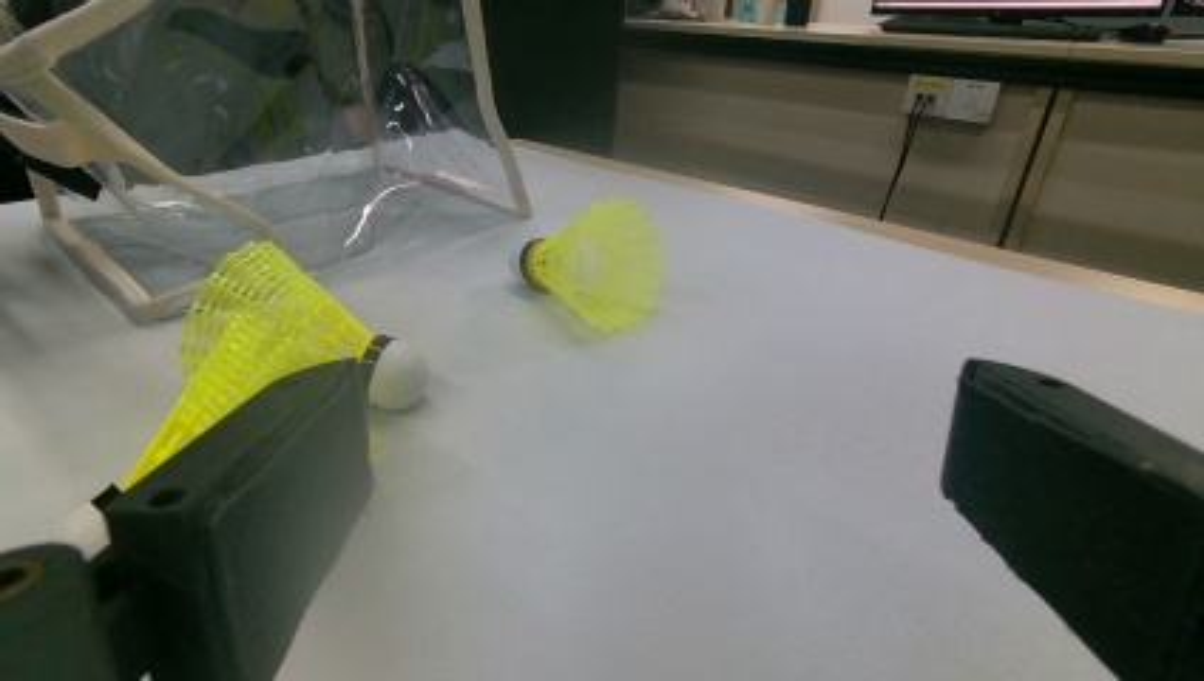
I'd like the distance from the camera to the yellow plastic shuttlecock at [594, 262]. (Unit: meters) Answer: 0.330 m.
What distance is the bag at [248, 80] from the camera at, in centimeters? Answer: Approximately 30.7 cm.
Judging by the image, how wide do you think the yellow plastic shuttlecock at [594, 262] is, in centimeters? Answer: Around 6.1 cm across.
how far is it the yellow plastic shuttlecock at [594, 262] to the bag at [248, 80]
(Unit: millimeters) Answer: Estimated: 196 mm.
